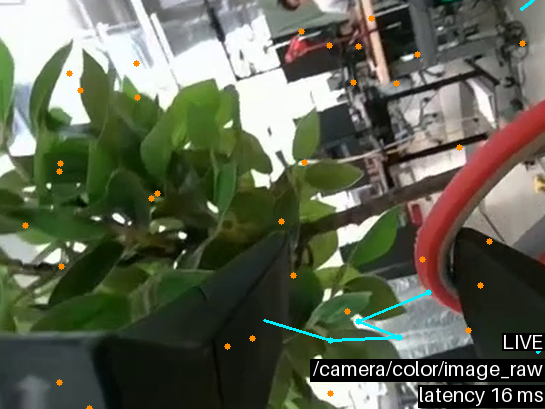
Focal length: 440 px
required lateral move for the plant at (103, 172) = left
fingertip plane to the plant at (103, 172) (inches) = 2.3
